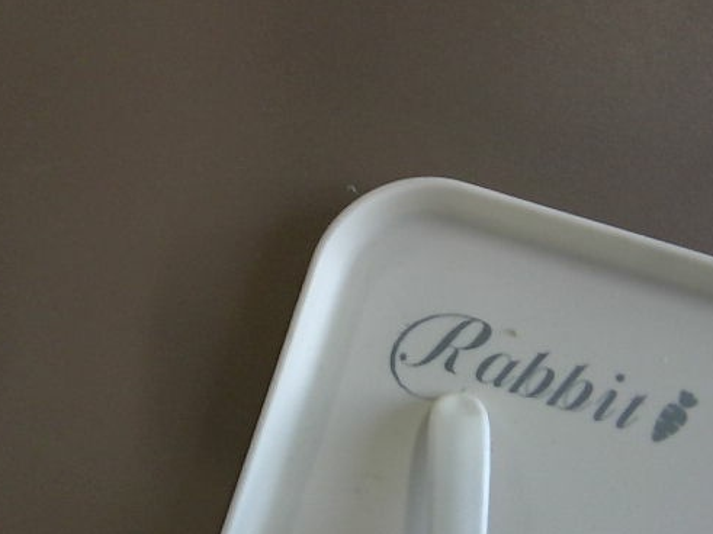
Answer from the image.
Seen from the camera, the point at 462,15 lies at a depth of 8.3 inches.
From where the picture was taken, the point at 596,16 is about 8.2 inches away.
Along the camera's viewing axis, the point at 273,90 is 8.5 inches out.
